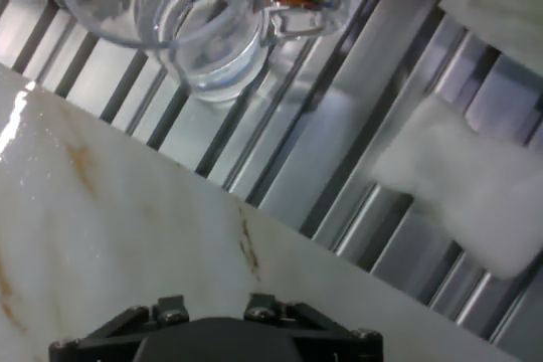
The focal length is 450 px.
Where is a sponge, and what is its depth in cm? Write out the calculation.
Position in the image: (470, 174)
Endpoints: (441, 226), (508, 142)
Apparent size = √((508 - 441)² + (226 - 142)²) = 107 px
Actual size ≈ 5.9 cm
Distance from the camera = focal length · actual size / apparent size = 450 · 5.9 / 107 = 24.8 cm
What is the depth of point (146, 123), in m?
0.315
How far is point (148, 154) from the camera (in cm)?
31.1
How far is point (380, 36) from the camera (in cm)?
29.0
